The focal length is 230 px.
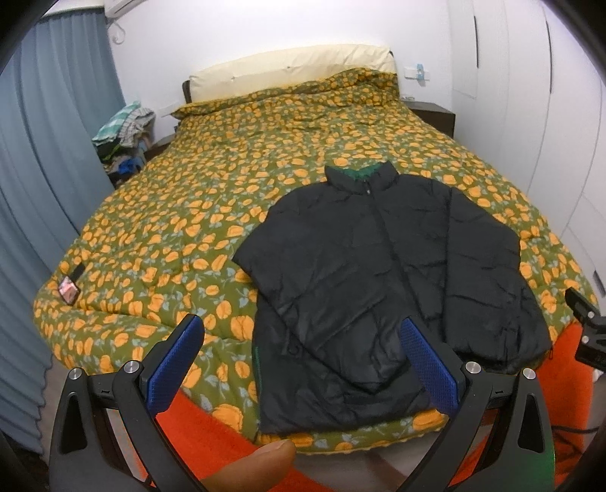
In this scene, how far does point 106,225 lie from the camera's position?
727 millimetres

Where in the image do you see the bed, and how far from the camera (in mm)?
(159, 227), 643 mm

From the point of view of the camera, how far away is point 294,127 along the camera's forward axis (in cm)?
117.1

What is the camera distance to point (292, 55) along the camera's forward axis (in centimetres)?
128.9

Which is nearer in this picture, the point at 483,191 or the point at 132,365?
the point at 132,365

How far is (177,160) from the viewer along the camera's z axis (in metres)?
1.120

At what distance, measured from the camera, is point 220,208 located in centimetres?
65.4

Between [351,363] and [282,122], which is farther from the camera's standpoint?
[282,122]

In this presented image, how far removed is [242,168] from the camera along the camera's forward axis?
0.880 meters

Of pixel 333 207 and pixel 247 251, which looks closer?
pixel 247 251

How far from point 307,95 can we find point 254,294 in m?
1.470

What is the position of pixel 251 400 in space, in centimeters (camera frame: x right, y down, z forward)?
(-6.9, 20.9, 27.8)

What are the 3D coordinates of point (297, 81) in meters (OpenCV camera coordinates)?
(-0.019, -1.229, 1.364)

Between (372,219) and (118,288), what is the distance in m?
0.665

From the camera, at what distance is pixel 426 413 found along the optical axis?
22.9 centimetres

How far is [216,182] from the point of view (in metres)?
0.803

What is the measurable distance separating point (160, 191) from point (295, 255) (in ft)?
2.587

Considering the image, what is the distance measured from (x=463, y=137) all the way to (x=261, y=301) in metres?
2.221
